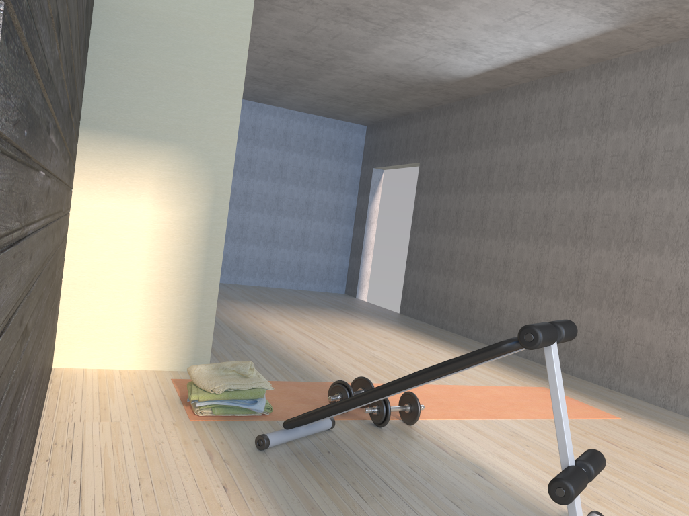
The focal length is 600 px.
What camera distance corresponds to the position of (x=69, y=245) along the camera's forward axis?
3347mm

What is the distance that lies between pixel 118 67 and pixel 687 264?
13.2 feet

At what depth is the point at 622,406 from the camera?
4249 mm

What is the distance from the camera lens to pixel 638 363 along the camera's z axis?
4597 millimetres

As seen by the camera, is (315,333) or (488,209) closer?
(315,333)

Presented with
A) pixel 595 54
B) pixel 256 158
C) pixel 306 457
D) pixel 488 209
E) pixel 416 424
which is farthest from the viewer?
pixel 256 158

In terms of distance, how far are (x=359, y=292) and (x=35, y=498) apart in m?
7.63

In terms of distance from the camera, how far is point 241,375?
122 inches

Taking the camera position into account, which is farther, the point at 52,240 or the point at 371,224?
the point at 371,224

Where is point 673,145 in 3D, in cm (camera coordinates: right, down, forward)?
(249, -85, 452)

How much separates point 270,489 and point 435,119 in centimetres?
633

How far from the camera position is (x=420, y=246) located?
305 inches

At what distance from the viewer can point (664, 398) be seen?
4368 mm

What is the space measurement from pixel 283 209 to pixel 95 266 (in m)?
5.95

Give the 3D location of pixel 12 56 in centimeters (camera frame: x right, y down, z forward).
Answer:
(-36, -22, 64)

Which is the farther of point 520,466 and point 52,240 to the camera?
point 520,466

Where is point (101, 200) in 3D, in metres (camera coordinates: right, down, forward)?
(-1.38, -0.33, 3.39)

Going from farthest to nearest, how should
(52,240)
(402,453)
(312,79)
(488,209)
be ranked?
(312,79) > (488,209) > (402,453) > (52,240)

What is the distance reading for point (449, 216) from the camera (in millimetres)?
7224

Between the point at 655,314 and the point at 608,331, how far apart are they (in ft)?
1.49

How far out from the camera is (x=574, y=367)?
17.0ft

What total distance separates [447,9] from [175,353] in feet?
10.5

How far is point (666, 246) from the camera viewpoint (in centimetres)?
449
